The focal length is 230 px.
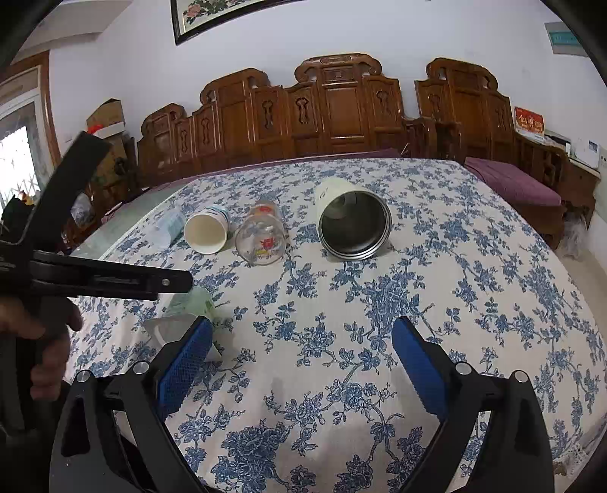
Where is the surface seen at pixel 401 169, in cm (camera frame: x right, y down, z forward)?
(27.4, -23.7, 57.1)

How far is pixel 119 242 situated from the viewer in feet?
1.641

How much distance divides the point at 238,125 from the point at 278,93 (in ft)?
1.106

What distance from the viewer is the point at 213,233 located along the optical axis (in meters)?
0.354

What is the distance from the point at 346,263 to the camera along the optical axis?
29.0 cm

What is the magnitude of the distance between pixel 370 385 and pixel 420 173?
1.844 ft

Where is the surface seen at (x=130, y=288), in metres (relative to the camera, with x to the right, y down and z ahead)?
(-0.100, 0.019, 0.108)

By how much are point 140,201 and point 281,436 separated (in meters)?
1.067

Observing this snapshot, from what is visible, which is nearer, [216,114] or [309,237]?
[309,237]

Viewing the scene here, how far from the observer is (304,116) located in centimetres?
123.0

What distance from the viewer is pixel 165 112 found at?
137.0cm

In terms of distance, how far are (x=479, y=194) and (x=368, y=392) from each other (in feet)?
1.616

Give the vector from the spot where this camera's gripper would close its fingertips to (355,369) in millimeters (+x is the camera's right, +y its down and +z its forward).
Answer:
(43, 59, 47)

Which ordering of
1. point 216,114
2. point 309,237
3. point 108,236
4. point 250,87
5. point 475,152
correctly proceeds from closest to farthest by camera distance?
1. point 309,237
2. point 108,236
3. point 475,152
4. point 250,87
5. point 216,114

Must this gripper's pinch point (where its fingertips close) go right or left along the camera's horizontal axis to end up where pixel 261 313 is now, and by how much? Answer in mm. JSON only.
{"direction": "left", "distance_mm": 45}

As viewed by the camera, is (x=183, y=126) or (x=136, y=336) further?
(x=183, y=126)

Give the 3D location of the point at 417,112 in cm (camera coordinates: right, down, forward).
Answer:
(70.4, -87.2, 110.2)

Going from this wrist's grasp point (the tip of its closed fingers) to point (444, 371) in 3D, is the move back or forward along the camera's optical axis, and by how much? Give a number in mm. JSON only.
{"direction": "back", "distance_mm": 61}

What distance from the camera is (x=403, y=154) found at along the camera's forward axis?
1.060 m

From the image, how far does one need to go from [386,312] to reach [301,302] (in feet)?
0.298

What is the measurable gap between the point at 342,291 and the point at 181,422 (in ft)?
0.706

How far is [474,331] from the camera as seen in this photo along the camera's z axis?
174 mm

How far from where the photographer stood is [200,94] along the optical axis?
126.3 centimetres

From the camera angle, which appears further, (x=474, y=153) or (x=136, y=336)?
(x=474, y=153)

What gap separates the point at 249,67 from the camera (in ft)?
3.753

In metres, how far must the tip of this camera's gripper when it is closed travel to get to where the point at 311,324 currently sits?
0.101

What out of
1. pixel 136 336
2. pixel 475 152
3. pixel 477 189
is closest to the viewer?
pixel 136 336
